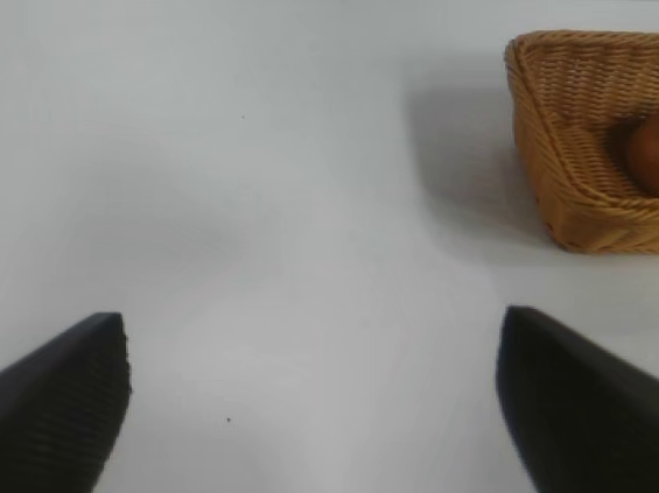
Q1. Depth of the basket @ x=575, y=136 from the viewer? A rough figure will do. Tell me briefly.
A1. I'd say 0.53 m.

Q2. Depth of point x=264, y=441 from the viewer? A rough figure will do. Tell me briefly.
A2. I'd say 0.36 m.

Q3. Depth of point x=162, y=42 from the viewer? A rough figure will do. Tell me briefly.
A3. I'd say 0.61 m.

